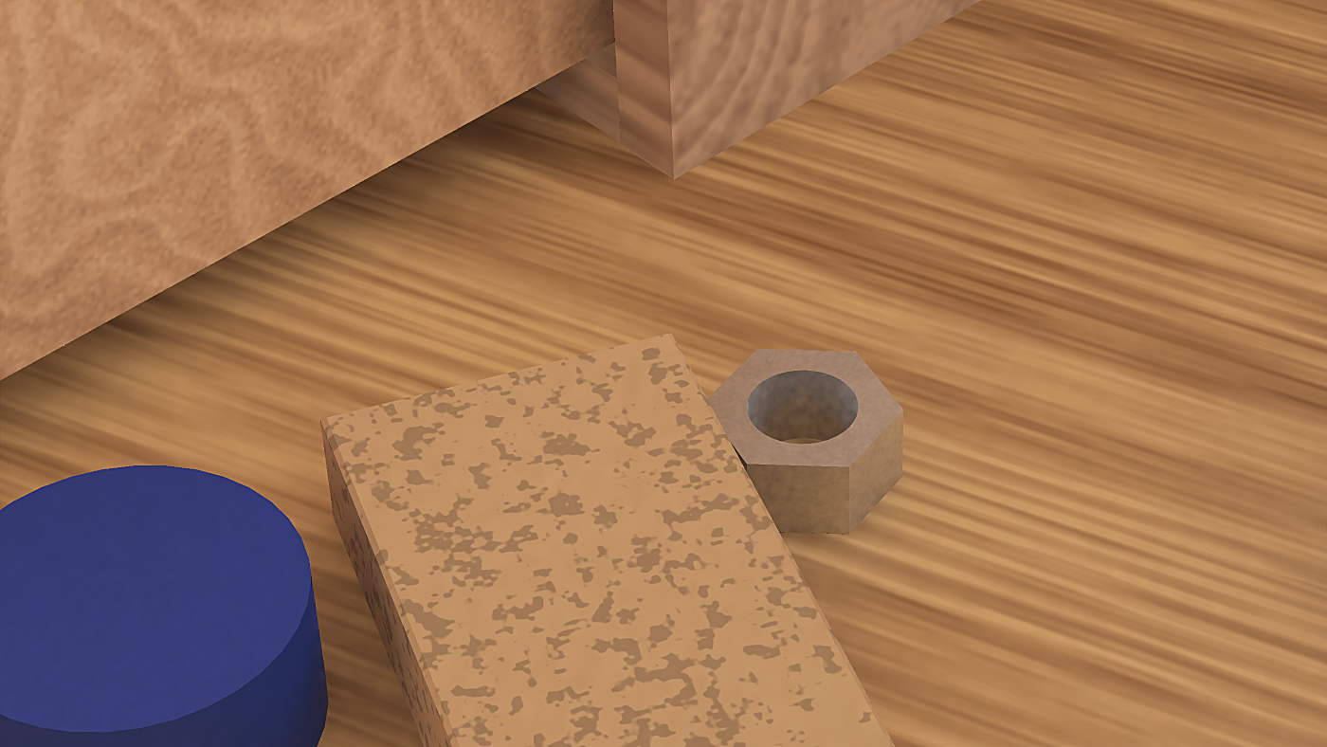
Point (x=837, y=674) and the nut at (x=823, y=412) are 0.07 metres apart.
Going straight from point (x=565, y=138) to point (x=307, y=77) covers 0.06 metres.
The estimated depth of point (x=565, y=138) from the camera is 0.57 metres.
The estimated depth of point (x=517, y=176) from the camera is 0.56 metres.
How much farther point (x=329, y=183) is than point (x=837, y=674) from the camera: 0.09 metres.
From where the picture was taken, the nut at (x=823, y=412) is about 0.51 metres away.
